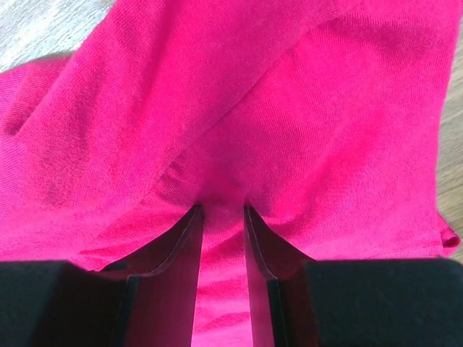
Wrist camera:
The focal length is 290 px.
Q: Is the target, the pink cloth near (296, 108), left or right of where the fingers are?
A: right
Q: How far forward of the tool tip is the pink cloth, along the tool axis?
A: 0.7 in
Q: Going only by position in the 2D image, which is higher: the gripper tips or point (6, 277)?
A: the gripper tips
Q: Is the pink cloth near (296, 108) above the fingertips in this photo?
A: yes
